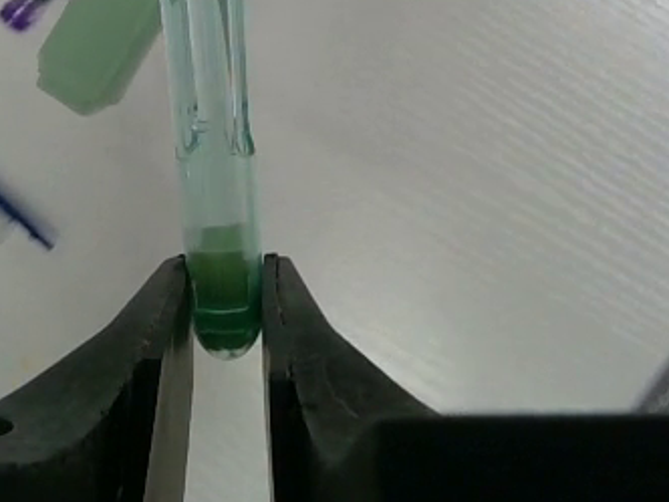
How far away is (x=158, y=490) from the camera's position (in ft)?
0.300

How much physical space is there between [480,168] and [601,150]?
0.032 meters

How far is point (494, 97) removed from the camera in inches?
8.71

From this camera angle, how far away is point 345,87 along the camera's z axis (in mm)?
225

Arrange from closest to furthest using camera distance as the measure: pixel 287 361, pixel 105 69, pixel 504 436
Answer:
pixel 504 436 < pixel 287 361 < pixel 105 69

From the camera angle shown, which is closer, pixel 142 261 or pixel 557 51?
pixel 557 51

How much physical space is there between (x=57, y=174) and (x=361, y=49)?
0.334ft

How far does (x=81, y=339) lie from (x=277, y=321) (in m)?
0.165

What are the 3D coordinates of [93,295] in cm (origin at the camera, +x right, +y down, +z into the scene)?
(-7.7, 1.4, 25.0)

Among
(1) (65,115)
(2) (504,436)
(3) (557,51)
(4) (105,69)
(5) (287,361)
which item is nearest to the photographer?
(2) (504,436)

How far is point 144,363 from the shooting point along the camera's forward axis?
3.66 inches

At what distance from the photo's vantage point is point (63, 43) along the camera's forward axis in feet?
0.415

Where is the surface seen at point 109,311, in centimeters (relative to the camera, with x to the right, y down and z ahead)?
(-7.2, 1.9, 25.1)

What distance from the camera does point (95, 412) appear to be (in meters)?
0.077

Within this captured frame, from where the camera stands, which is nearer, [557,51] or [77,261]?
[557,51]

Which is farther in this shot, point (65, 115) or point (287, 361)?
point (65, 115)

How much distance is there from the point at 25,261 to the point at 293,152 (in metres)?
0.095

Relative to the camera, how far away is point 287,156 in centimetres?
23.2

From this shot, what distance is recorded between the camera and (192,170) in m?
0.129

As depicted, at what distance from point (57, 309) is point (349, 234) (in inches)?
3.86

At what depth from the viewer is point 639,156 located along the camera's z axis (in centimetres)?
22.1

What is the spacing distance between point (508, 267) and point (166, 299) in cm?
13.6

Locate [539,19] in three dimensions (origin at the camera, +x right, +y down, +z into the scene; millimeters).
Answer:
(55, -62, 215)
